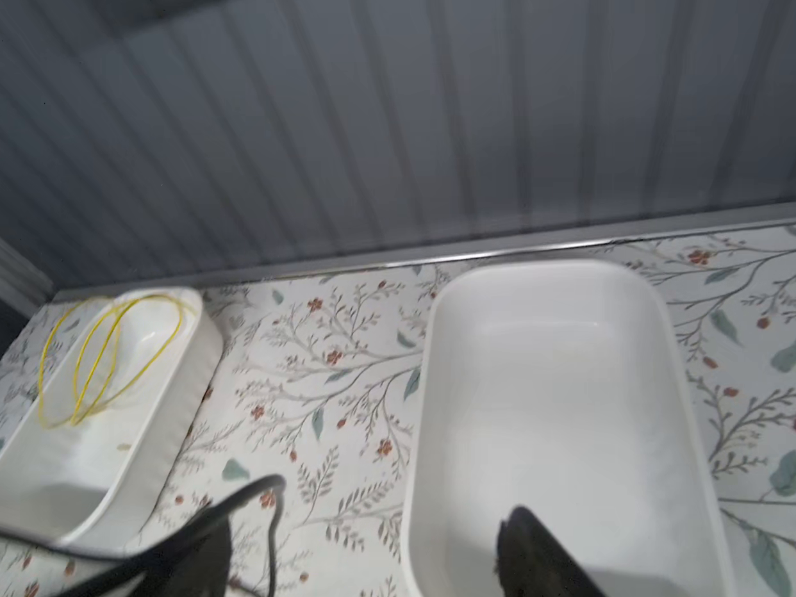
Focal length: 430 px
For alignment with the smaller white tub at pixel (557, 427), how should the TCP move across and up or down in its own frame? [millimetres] right: 147 millimetres, then down: 149 millimetres
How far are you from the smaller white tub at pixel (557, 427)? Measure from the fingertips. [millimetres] approximately 277 millimetres
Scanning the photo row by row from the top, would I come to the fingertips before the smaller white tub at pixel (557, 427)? no
